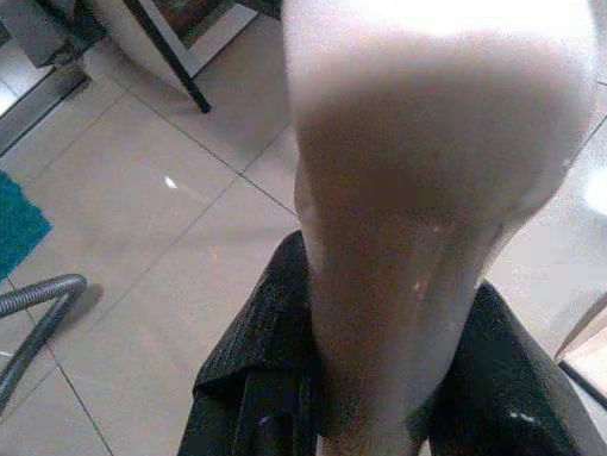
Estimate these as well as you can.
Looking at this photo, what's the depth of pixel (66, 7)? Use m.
1.086 meters
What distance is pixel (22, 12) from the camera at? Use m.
1.077 meters
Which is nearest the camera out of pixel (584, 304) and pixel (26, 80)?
pixel (584, 304)
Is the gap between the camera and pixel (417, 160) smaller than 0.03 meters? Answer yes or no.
no
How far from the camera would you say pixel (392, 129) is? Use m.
0.061 meters
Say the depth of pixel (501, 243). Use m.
0.061 meters
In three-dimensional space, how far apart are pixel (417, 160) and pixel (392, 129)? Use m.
0.005 meters
